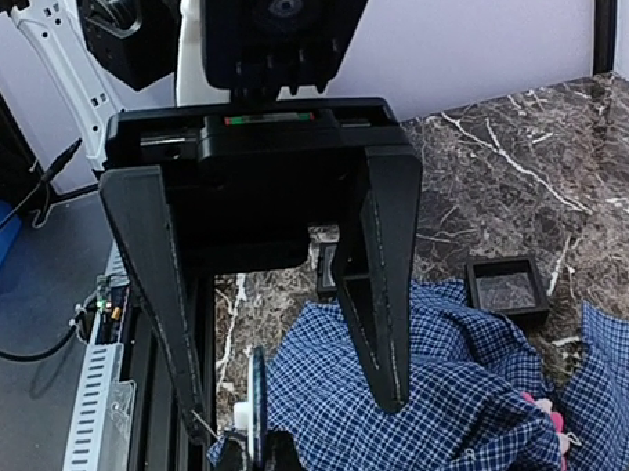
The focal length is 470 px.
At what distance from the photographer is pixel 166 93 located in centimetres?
51.8

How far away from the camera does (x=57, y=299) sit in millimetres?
537

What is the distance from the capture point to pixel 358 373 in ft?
0.974

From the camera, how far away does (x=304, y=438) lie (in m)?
0.276

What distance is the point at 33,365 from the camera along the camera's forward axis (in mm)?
458

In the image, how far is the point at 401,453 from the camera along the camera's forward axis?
239 mm

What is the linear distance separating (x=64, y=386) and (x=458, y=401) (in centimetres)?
39.5

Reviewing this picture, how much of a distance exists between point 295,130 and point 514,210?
1.386 feet

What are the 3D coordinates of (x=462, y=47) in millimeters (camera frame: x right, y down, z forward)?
(235, -286, 673)

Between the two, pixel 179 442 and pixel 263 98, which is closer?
pixel 263 98

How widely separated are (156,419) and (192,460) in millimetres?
58

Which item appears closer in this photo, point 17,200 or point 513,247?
point 513,247

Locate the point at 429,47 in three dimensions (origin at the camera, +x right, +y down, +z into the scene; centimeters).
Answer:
(17.9, -28.0, 66.6)

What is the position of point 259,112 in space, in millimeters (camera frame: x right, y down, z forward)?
(-18, -40, 151)

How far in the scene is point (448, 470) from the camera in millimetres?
199

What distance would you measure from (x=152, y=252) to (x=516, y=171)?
1.716ft

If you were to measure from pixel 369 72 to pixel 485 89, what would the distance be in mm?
206

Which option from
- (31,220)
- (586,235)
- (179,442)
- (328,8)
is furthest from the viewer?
(31,220)

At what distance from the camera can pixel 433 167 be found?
0.587 metres

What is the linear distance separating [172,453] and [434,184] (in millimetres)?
415

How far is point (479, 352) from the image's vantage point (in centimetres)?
34.9

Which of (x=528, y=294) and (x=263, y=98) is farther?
(x=528, y=294)

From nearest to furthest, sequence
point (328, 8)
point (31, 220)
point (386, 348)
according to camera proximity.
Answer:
point (328, 8), point (386, 348), point (31, 220)
